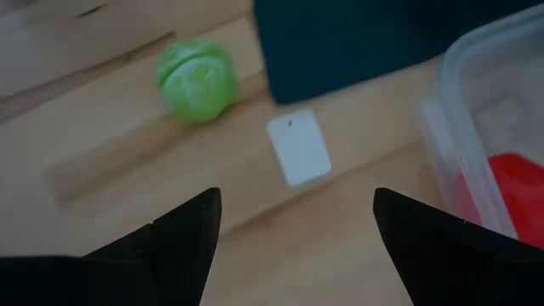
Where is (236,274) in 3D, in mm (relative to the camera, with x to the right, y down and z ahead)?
(-26, 84, 194)

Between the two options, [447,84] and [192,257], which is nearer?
[192,257]

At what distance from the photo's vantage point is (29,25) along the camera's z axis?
0.634 feet

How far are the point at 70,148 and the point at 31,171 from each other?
32 mm

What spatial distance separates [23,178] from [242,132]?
15.6cm

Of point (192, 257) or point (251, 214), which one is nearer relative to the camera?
point (192, 257)

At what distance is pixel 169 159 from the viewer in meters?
0.194

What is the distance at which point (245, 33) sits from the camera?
0.650 ft

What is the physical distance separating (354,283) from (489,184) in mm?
111

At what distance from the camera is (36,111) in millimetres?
192

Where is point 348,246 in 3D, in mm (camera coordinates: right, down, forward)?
(54, 65, 197)

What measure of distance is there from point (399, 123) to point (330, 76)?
62 millimetres

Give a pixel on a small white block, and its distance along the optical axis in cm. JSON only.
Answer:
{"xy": [299, 147], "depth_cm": 19.7}

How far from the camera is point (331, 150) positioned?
0.649 feet

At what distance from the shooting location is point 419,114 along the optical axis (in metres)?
0.201

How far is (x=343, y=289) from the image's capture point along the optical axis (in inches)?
7.71

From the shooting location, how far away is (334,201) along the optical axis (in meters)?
0.197

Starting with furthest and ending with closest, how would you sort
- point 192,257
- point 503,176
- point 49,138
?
point 49,138
point 503,176
point 192,257
